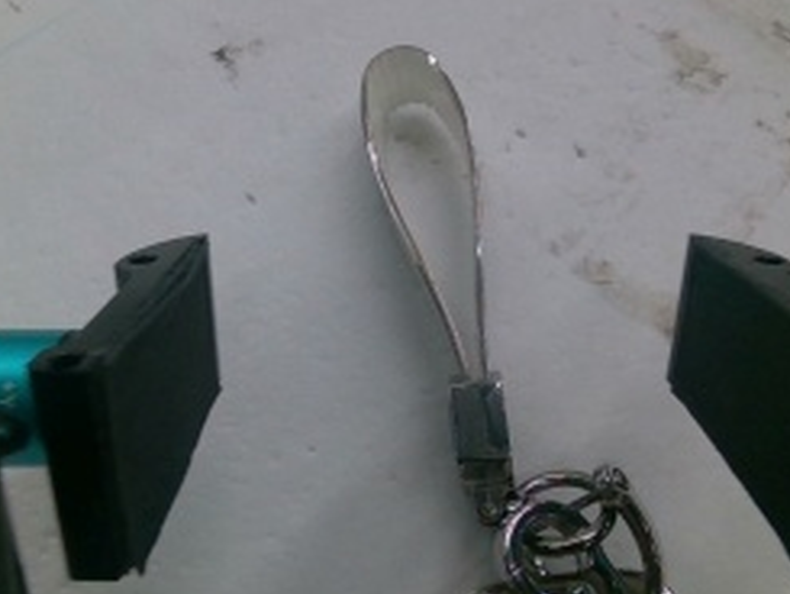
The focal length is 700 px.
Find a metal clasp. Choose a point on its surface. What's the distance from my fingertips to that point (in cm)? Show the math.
Where the fingertips would meet: at (447, 314), depth ~ 11.2 cm
Metal clasp: at (482, 430), depth ~ 11.2 cm
Forward = object depth - fingertip depth = 11.2 - 11.2 = 0.0 cm
Right of the fingertips ~ 0.5 cm
Down from the fingertips ~ 1.9 cm
Total distance = sqrt(forward**2 + right**2 + down**2) = sqrt(0.0**2 + 0.5**2 + 1.9**2) = 2.0 cm
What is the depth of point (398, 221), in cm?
14.0
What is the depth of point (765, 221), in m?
0.152
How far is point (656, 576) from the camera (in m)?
0.102
